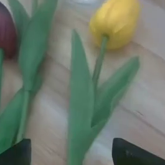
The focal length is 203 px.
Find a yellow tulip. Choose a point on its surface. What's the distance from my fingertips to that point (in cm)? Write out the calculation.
Where the fingertips would meet: at (72, 145), depth ~ 10.9 cm
Yellow tulip: at (116, 21), depth ~ 14.3 cm
Forward = object depth - fingertip depth = 14.3 - 10.9 = 3.4 cm
Right of the fingertips ~ 3.4 cm
Down from the fingertips ~ -8.2 cm
Total distance = sqrt(forward**2 + right**2 + down**2) = sqrt(3.4**2 + 3.4**2 + (-8.2)**2) = 9.5 cm
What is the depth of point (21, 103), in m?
0.147
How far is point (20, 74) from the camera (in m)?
0.164
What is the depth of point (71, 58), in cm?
16.4
